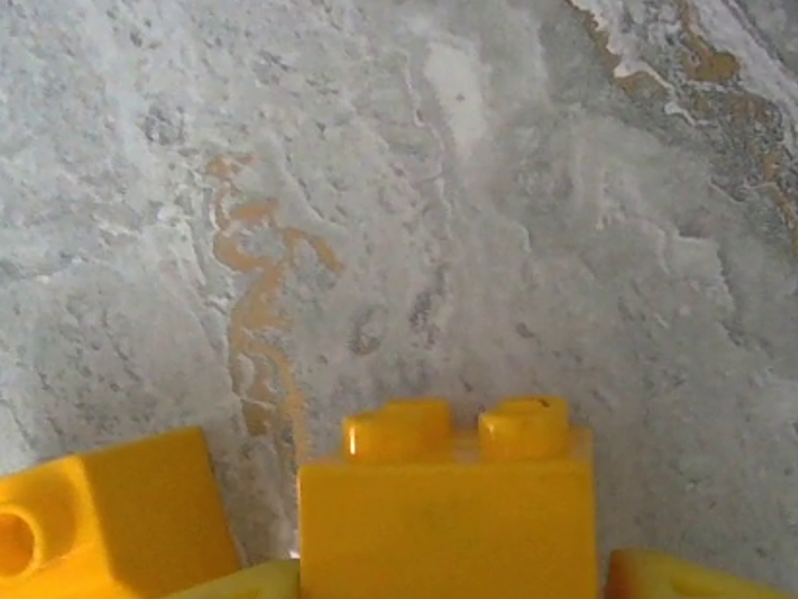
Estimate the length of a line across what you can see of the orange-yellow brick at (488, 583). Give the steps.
True span ≈ 3.2 cm
Edges: (301, 587), (599, 582)
Apparent span = √((599 − 301)² + (587 − 582)²) = 298 px
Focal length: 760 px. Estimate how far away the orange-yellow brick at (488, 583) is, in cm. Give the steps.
Depth = focal length × true span ÷ apparent span = 760 × 3.2 ÷ 298 = 8.2 cm
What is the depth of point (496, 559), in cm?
7.7
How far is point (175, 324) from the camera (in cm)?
11.9
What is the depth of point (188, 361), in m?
0.12
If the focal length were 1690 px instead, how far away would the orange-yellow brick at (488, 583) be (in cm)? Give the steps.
Depth = focal length × true span ÷ apparent span = 1690 × 3.2 ÷ 298 = 18.1 cm
